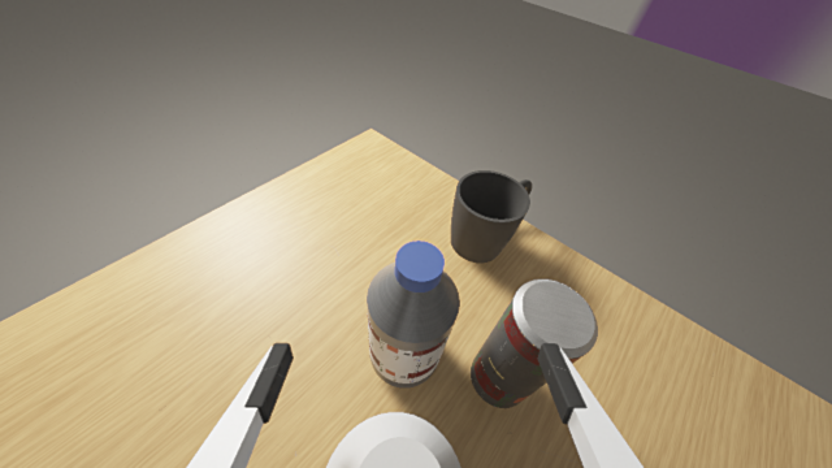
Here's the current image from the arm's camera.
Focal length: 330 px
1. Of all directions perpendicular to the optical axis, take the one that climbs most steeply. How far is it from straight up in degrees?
50
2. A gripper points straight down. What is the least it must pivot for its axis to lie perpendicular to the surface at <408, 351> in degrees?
90
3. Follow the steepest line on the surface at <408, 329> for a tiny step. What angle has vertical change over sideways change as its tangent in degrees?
56
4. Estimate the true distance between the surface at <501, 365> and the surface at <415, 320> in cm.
8
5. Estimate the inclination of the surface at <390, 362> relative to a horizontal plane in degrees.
90
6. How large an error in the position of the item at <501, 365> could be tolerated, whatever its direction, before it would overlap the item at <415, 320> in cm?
3
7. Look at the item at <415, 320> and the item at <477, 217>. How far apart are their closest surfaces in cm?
9
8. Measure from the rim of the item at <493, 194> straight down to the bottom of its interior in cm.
8
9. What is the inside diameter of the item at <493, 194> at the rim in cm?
7
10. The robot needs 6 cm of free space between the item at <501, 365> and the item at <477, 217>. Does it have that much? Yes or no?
Yes
